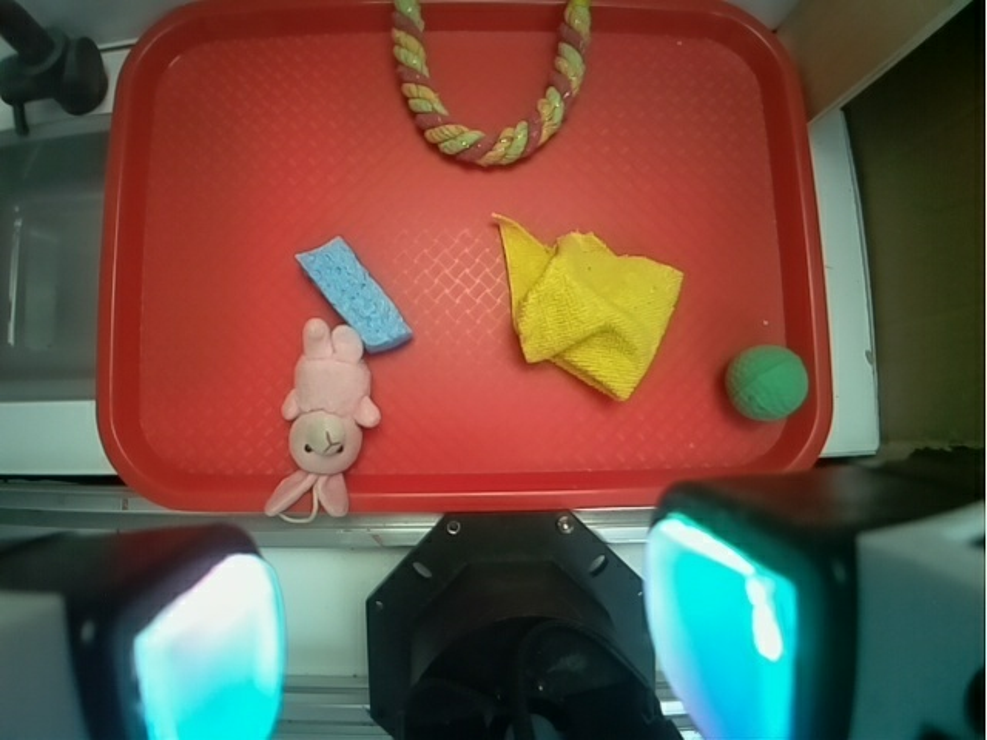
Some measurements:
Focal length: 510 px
> Considering true physical size, which is larger: the green ball or the yellow cloth located at 594,312?
A. the green ball B. the yellow cloth
B.
> Is the blue sponge too wide to fit between gripper fingers opened all the way to 10 mm?
A. No B. Yes
B.
> Within the camera frame, is the red tray located at 139,185 situated up or down from the pink bunny?
A. up B. down
A.
